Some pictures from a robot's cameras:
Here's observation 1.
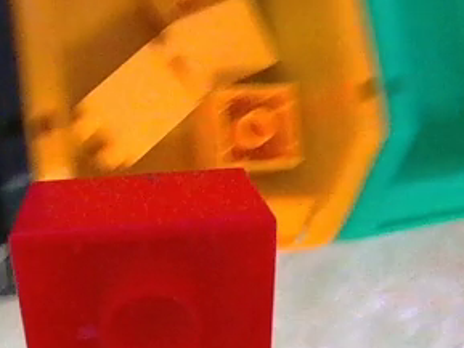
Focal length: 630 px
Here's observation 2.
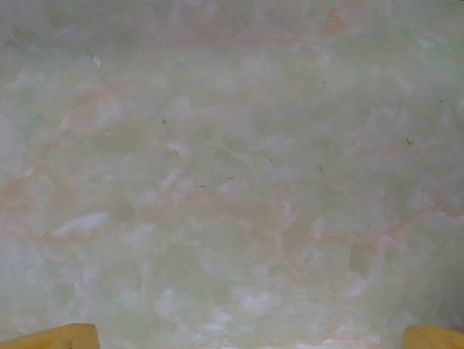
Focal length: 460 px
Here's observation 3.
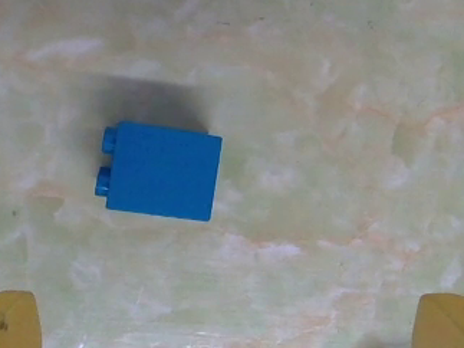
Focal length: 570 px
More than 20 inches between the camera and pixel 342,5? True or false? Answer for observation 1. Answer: false
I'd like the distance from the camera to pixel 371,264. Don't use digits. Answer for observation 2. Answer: ten inches
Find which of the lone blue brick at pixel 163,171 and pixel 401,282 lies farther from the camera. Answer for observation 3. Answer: pixel 401,282
